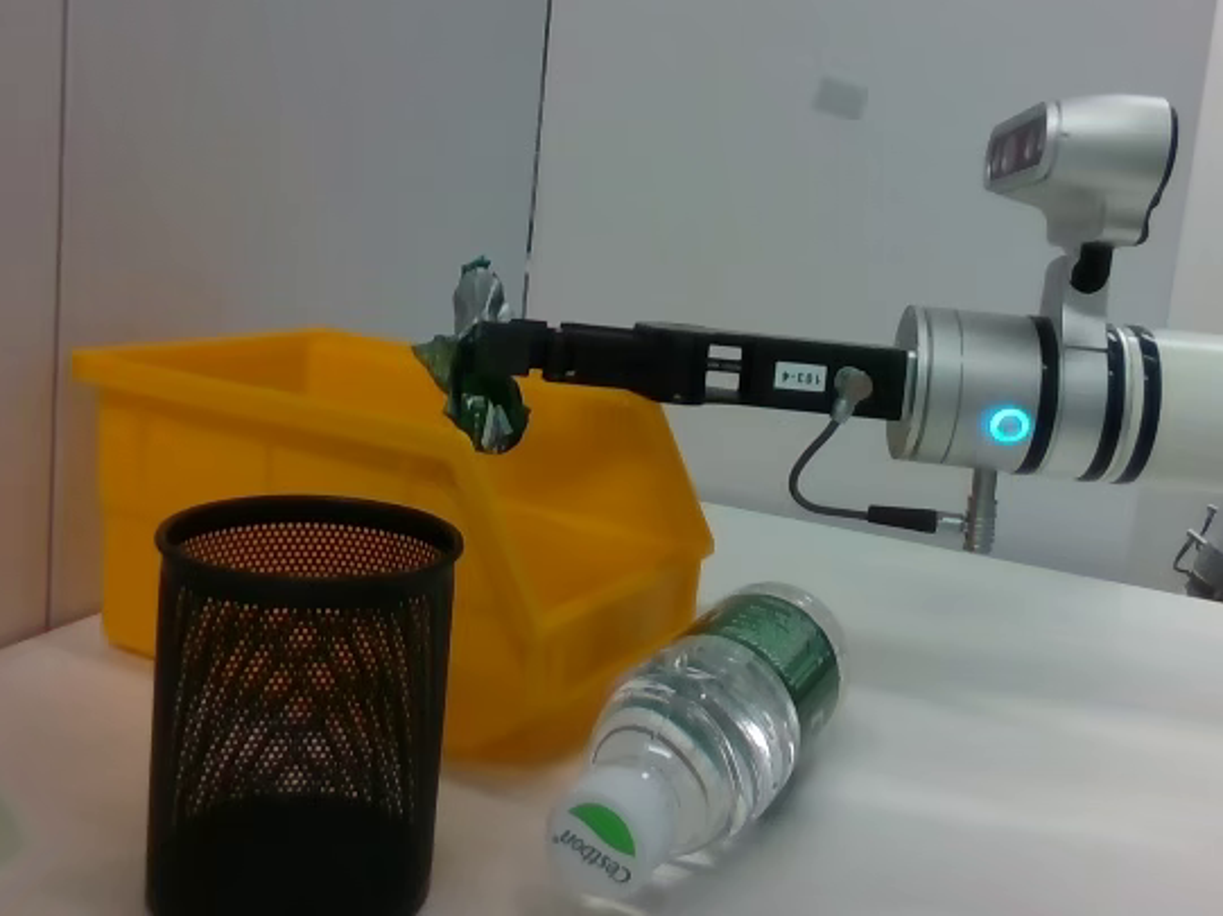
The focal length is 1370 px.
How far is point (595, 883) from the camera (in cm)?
37.8
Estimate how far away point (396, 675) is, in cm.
36.2
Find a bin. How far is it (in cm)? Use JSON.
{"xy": [360, 444], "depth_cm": 47.3}
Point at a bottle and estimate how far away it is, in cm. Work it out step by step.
Position in the image: (697, 747)
Edges: (628, 676), (765, 813)
Size in pixels = sqrt((765 - 628)^2 + (813 - 676)^2) = 194 px
Real size: about 6.0 cm
Distance from the camera = focal length * real size / size in pixels = 1370 * 6.0 / 194 = 42.4 cm
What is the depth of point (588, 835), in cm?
37.7
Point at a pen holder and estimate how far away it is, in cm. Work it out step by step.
Position in the image: (301, 715)
Edges: (153, 702), (444, 712)
Size in pixels = sqrt((444 - 153)^2 + (712 - 702)^2) = 291 px
Real size: about 7.6 cm
Distance from the camera = focal length * real size / size in pixels = 1370 * 7.6 / 291 = 35.8 cm
